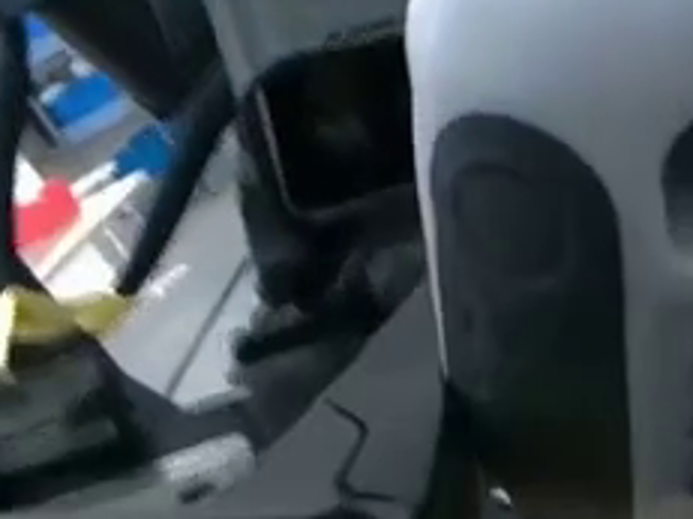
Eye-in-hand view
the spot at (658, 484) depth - 0.080 m
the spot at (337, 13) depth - 0.161 m
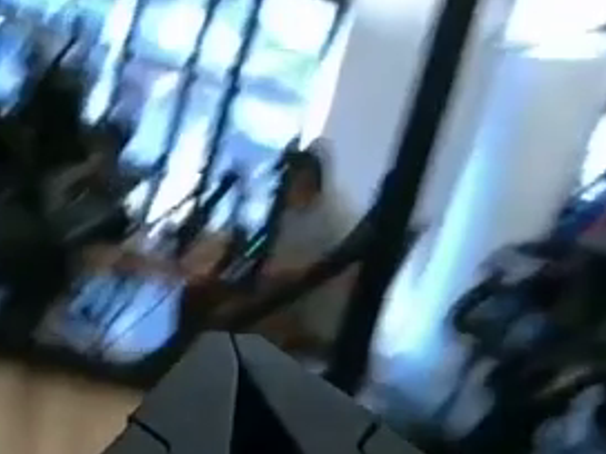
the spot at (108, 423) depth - 0.732 m
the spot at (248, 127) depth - 4.071 m
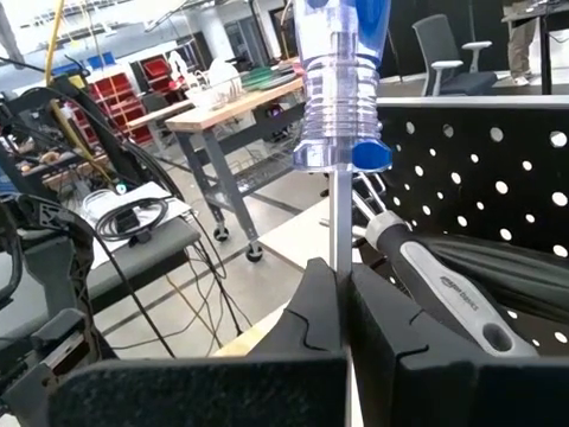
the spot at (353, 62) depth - 0.093 m
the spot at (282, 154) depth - 3.342 m
